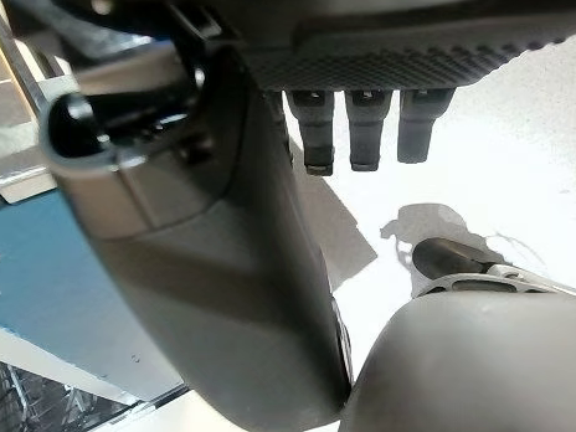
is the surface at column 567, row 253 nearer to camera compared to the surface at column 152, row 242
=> no
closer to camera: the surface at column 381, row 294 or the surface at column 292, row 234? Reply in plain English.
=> The nearer one is the surface at column 292, row 234.
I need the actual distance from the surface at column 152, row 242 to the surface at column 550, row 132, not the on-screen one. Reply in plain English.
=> Straight line: 27.4 in.
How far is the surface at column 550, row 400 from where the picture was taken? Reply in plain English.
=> Its depth is about 2.7 in.
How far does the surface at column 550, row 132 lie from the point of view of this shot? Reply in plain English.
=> Looks like 22.6 in.
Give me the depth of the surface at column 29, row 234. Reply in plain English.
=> Its depth is about 6.8 in.
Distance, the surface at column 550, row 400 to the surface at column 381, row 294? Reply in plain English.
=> Approximately 24.6 in.
